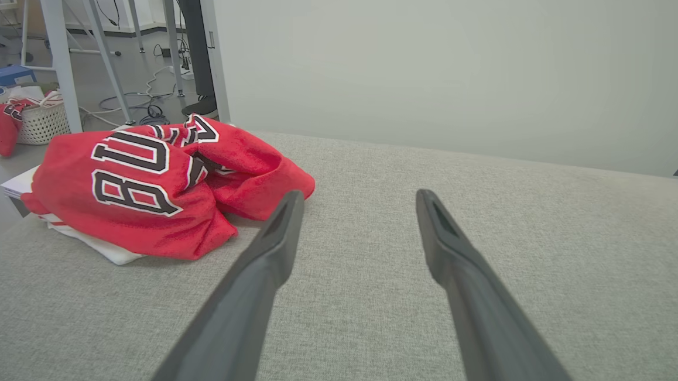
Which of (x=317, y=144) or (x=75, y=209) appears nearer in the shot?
(x=75, y=209)

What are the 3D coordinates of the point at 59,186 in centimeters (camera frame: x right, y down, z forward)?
(-21.7, -0.3, 21.9)

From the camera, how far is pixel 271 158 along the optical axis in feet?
0.82

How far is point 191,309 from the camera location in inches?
8.47

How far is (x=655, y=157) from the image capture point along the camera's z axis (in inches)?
24.69

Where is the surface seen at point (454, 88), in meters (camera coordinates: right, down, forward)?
(0.250, -0.222, 0.597)

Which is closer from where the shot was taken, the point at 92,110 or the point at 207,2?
the point at 207,2

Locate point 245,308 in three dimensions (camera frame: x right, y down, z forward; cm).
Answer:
(-2.1, 2.7, 6.7)

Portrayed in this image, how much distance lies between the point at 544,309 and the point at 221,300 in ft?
0.86

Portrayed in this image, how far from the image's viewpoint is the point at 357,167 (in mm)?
378

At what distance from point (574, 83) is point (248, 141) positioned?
0.67 meters

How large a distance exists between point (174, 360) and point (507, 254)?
0.952ft

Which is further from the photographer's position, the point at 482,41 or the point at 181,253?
the point at 482,41

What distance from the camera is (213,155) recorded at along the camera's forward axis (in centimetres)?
24.1

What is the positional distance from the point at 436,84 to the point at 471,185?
327 mm

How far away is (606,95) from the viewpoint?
0.56m

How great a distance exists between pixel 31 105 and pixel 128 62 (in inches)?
46.48

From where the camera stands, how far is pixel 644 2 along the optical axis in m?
0.45

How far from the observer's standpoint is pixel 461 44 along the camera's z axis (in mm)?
544

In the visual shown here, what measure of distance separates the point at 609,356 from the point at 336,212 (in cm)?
25.1

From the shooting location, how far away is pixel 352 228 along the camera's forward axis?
28.5cm

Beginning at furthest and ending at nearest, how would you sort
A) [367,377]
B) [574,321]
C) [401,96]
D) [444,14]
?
[401,96] > [444,14] > [574,321] > [367,377]

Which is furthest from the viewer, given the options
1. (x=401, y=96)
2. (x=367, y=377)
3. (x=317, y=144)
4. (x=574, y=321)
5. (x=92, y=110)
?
(x=92, y=110)
